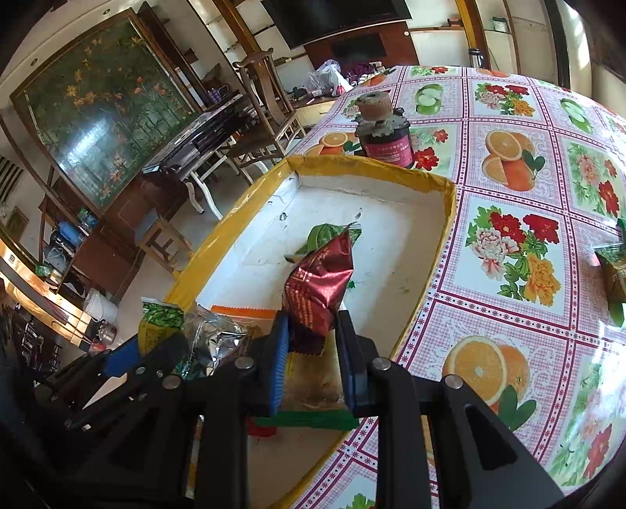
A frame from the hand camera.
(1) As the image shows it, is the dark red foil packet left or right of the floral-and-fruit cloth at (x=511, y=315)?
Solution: left
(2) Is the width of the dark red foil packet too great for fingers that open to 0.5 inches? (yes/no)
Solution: yes
